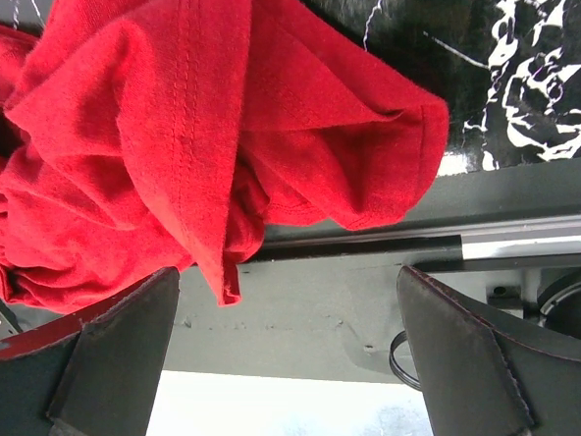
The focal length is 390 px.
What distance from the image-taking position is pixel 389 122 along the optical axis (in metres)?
0.180

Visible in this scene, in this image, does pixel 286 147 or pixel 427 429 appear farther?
pixel 427 429

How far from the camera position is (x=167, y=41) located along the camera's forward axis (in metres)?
0.129

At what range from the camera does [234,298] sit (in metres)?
0.250

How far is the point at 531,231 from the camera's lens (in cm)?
20.2

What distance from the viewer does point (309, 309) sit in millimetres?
270

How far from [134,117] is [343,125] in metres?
0.093

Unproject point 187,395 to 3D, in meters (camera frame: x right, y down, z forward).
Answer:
(-0.103, 0.178, 0.379)

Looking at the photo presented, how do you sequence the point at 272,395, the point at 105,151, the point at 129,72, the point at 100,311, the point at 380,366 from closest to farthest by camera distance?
the point at 100,311, the point at 129,72, the point at 105,151, the point at 380,366, the point at 272,395

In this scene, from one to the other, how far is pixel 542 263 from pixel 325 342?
0.494 feet

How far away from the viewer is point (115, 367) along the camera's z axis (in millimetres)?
96

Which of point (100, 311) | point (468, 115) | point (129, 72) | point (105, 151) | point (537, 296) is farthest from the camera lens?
point (537, 296)

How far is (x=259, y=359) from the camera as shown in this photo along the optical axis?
315mm

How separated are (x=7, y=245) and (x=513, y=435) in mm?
310

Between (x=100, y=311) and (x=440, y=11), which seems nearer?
(x=100, y=311)

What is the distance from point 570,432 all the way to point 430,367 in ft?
0.184

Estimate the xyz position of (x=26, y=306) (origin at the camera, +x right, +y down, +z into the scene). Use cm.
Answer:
(-26.7, 9.0, 38.3)

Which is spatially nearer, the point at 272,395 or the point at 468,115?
the point at 468,115

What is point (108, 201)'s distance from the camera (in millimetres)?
176

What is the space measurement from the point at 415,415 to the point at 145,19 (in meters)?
0.314

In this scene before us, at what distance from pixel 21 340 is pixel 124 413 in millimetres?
35

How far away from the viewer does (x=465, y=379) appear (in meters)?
0.092

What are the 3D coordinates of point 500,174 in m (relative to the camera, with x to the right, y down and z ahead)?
(0.105, -0.022, 0.192)
